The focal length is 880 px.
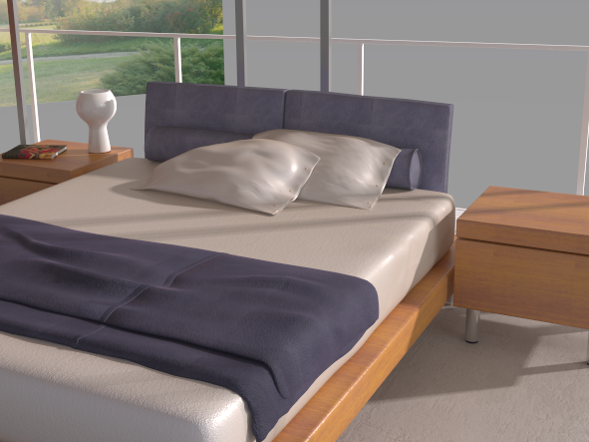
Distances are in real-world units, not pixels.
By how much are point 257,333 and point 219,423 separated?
390mm

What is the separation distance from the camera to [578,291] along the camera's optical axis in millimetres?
3544

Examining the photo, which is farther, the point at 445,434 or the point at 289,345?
the point at 445,434

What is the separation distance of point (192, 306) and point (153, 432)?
22.5 inches

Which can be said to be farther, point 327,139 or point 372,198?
point 327,139

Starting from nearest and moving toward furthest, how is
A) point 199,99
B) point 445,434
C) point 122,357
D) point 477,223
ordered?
point 122,357
point 445,434
point 477,223
point 199,99

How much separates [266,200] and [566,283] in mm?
1263

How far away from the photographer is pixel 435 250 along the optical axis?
149 inches

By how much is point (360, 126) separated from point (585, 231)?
1209 millimetres

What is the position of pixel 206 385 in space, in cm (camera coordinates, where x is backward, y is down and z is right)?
(-233, 43, -23)

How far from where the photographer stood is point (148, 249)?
325 centimetres

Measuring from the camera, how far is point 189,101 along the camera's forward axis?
15.2 ft

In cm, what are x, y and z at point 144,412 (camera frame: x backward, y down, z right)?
(-224, 48, -38)

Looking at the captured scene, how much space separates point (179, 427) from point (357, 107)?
2.39 m

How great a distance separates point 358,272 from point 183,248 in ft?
2.17

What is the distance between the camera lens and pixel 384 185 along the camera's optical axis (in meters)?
3.96

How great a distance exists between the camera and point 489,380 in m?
3.55

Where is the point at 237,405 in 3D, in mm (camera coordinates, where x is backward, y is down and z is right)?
(-2285, 473, -147)

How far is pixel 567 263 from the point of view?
3529 millimetres

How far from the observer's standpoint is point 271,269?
3.05m

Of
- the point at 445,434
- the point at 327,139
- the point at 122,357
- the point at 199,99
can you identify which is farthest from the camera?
the point at 199,99

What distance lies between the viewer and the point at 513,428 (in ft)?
10.5

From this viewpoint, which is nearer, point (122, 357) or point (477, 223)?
point (122, 357)
